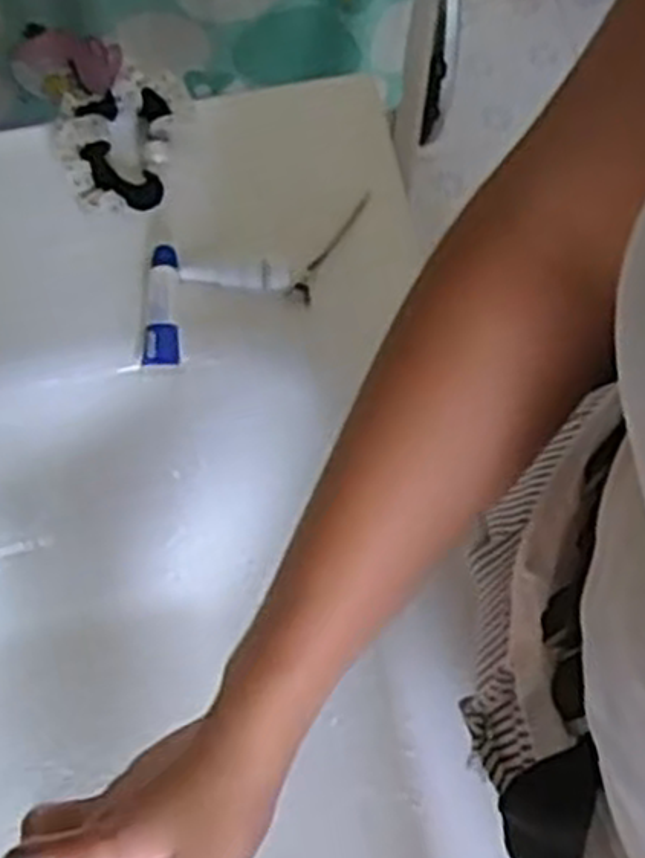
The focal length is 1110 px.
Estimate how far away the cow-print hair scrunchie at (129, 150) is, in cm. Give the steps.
Edge pixels: (134, 69), (134, 212)
Physical span ≈ 8.2 cm
Span in the image = 212 - 69 = 143 px
Distance from the camera = focal length × physical span / span in the image = 1110 × 8.2 / 143 = 63.7 cm
